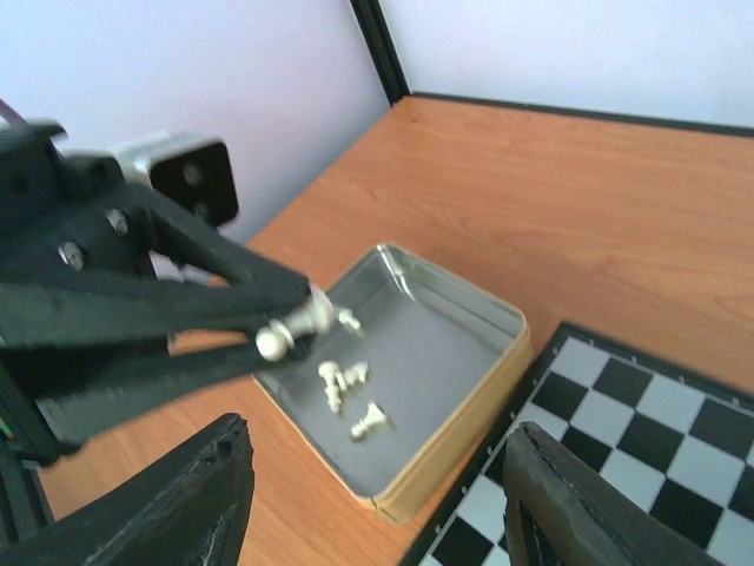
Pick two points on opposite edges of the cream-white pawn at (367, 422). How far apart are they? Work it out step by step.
Real size ≈ 3.5 cm
Edges: (352, 438), (381, 409)
Size in pixels = √((381 - 352)² + (438 - 409)²) = 41 px
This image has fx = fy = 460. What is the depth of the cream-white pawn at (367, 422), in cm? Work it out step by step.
Depth = focal length × real size / size in pixels = 460 × 3.5 / 41 = 39.3 cm
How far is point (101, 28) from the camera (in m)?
0.489
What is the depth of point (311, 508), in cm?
36.8
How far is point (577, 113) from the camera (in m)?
0.574
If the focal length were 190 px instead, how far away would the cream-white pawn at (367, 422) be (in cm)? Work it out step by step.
Depth = focal length × real size / size in pixels = 190 × 3.5 / 41 = 16.2 cm
